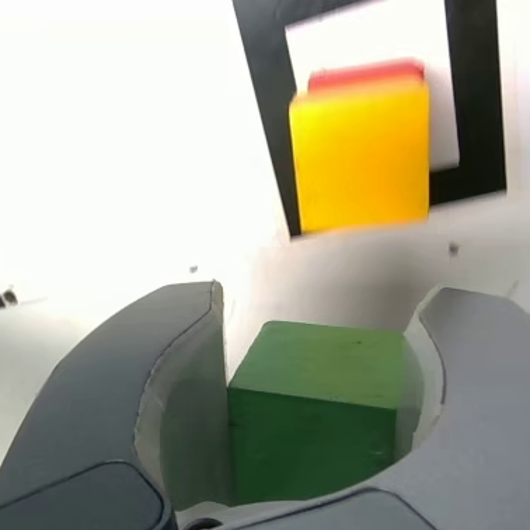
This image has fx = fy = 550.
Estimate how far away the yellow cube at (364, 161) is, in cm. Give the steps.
Actual span ~ 4.2 cm
Endpoints: (357, 87), (371, 225)
Span in pixels = sqrt((371 - 357)**2 + (225 - 87)**2) = 139 px
Distance from the camera = focal length * actual span / span in pixels = 550 * 4.2 / 139 = 16.6 cm
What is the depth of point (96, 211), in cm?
27.8
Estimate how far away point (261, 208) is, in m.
0.262
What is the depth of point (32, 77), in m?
0.251
